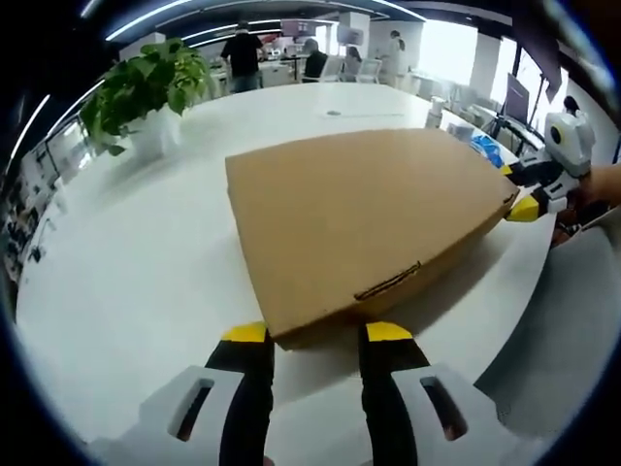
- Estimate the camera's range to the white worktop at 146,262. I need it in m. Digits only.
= 0.190
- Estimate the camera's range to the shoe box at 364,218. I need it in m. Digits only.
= 0.115
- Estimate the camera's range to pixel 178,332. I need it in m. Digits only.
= 0.144
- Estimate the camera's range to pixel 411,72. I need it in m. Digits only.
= 3.047
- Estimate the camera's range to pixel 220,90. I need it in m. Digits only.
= 2.392
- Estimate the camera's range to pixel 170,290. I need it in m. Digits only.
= 0.171
